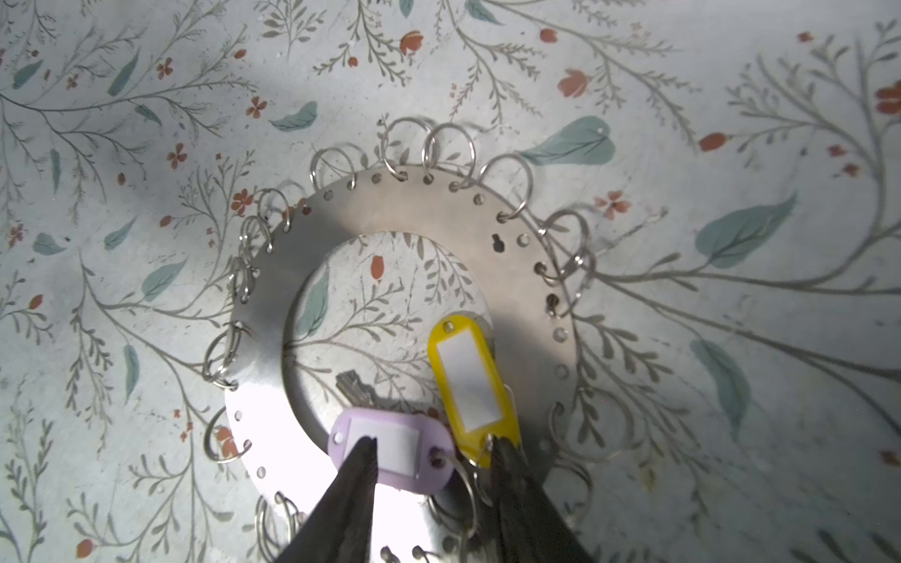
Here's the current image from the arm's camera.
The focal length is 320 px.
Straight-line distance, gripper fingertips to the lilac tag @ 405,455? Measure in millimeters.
19 mm.
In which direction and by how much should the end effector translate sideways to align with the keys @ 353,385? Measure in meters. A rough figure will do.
Left by 0.03 m.
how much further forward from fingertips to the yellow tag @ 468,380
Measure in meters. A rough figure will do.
0.02 m.
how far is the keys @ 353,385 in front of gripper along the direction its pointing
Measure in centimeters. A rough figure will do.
3 cm.
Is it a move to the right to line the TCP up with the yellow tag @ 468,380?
Yes.
